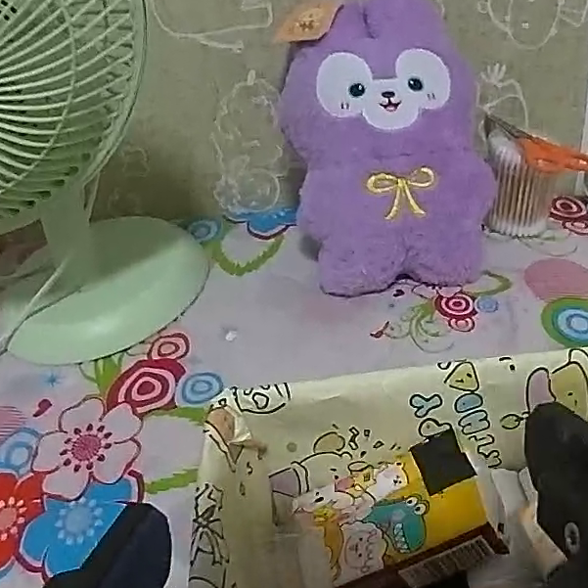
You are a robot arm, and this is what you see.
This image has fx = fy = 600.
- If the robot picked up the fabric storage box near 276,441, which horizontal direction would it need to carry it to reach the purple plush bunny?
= right
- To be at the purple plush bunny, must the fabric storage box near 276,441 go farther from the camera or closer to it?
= farther
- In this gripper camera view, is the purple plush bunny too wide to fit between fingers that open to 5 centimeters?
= Yes
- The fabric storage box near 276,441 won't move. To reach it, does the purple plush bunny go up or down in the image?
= down
